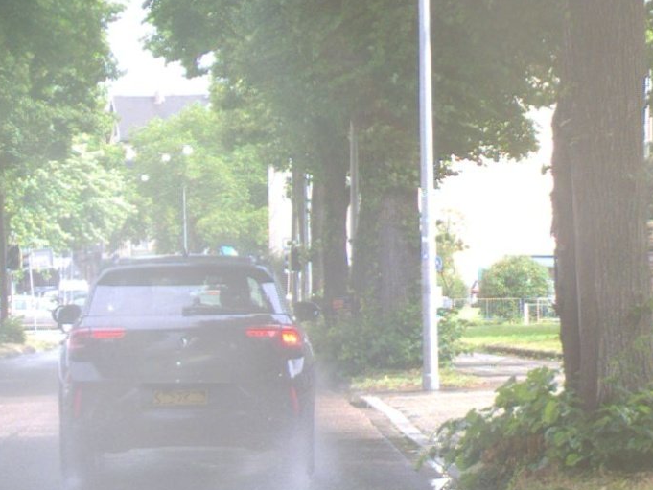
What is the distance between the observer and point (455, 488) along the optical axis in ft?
69.0

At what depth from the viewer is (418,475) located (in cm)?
2166

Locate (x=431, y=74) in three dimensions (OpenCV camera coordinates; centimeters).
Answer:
(138, -224, 4341)

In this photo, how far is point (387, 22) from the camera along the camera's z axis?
44.0 m

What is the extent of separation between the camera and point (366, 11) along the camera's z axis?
1724 inches

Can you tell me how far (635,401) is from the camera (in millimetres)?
19310

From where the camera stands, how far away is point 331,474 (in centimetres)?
2152

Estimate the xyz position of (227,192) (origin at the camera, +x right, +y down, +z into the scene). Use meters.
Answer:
(-0.65, -0.35, 21.59)

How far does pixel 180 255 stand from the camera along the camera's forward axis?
21670mm

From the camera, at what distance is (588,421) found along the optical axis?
1905cm

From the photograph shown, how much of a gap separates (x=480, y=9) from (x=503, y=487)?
79.3 feet

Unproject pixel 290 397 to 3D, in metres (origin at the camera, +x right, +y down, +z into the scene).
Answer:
(-0.24, 1.00, 21.65)

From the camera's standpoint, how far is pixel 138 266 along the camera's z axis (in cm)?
2162
